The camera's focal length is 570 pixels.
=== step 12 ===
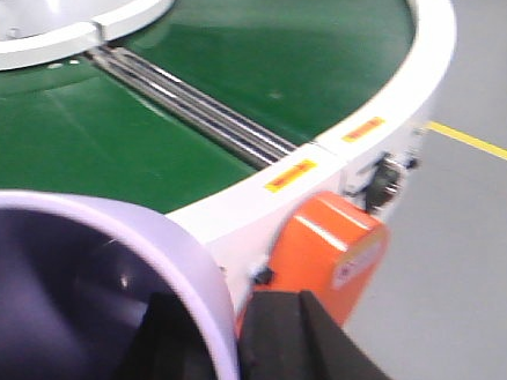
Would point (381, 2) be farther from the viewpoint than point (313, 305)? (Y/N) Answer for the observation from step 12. Y
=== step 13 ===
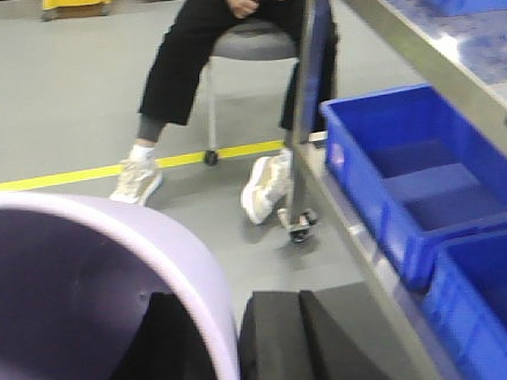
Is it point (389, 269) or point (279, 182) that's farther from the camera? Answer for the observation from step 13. point (279, 182)
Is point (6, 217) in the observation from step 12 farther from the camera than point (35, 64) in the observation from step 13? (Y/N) N
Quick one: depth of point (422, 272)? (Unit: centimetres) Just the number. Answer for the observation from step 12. 174.3
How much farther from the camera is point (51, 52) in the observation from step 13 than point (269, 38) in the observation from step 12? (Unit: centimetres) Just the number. 171.5
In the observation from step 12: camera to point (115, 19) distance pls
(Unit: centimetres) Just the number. 100.1
